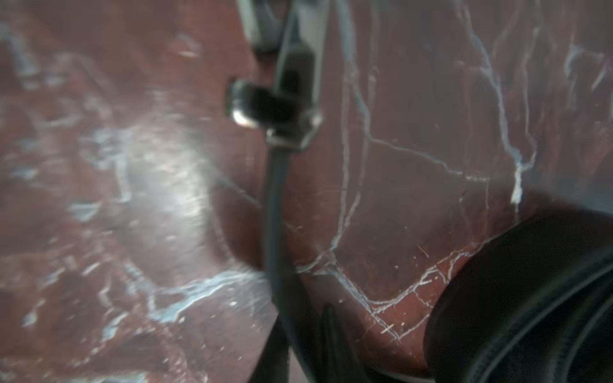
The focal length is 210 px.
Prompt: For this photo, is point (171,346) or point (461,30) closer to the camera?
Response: Point (461,30), I think.

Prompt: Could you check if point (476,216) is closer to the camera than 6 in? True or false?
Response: true

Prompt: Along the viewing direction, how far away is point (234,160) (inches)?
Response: Close to 3.0 in.

